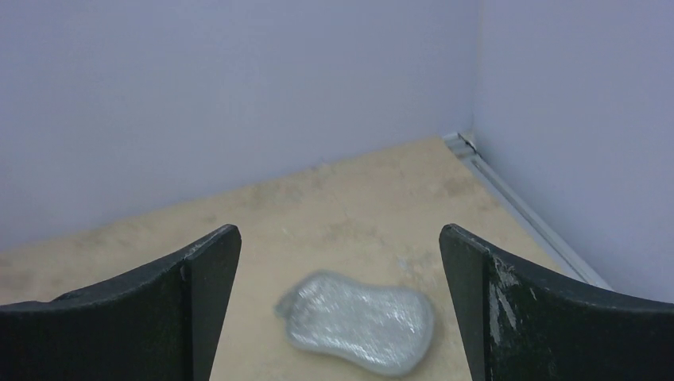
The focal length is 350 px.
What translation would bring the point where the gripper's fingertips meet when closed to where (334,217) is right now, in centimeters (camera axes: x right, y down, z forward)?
(-1.1, 0.5, 34.3)

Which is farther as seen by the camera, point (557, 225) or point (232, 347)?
point (557, 225)

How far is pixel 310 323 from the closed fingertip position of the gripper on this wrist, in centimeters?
24.3

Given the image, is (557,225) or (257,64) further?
(257,64)

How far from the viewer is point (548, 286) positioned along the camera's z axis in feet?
0.263

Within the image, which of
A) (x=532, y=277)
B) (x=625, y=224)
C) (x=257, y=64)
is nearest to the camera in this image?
(x=532, y=277)

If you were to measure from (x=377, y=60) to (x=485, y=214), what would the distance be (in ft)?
0.897

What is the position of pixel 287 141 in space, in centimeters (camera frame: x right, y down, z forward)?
(-9.2, -8.8, 56.5)

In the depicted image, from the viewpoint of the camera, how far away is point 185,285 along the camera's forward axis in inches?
3.78

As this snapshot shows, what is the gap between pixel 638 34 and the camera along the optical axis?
282 mm

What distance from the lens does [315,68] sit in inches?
19.97

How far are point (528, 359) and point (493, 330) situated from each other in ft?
0.058

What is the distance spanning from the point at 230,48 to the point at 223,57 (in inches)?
0.63

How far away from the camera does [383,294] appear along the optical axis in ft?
1.212

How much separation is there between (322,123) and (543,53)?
12.42 inches

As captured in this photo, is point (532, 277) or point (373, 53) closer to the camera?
point (532, 277)

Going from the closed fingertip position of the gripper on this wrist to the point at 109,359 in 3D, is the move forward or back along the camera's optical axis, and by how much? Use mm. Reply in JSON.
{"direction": "back", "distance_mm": 83}

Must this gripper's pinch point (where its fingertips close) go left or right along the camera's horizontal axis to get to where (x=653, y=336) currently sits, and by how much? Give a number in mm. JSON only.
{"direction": "right", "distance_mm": 46}

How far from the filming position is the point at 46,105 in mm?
463

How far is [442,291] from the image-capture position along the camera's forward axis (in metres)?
0.367

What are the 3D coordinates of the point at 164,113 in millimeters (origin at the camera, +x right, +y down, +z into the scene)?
(-262, -120, 500)

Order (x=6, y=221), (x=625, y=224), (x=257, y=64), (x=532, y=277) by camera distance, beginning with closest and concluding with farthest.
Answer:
1. (x=532, y=277)
2. (x=625, y=224)
3. (x=257, y=64)
4. (x=6, y=221)

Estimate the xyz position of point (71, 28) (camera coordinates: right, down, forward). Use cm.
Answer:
(-33.5, -20.6, 41.9)

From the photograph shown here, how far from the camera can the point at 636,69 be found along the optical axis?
11.43 inches

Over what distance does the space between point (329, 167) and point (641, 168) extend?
0.409 meters

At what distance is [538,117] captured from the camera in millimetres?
430

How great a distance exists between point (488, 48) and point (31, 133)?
0.666 metres
